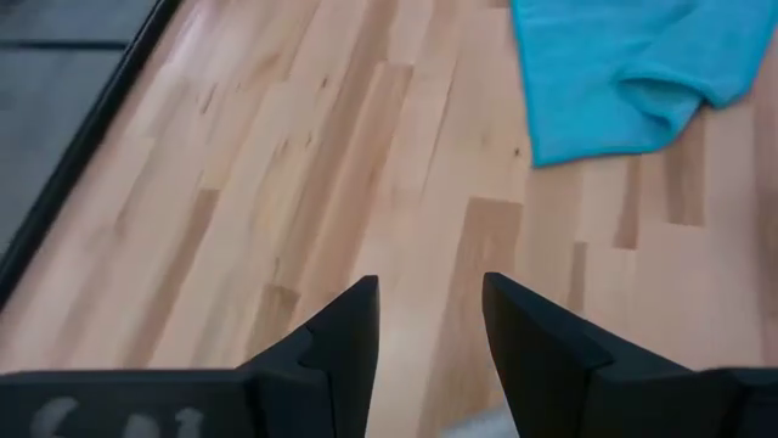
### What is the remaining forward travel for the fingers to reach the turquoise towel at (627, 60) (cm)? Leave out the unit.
28.9

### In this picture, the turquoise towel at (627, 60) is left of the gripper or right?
right

